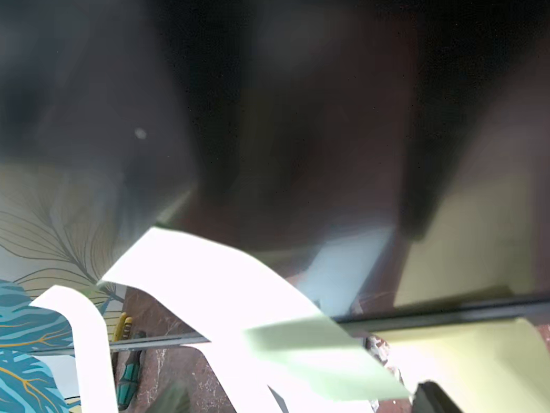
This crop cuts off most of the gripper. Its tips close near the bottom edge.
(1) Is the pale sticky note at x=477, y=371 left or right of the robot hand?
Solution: right
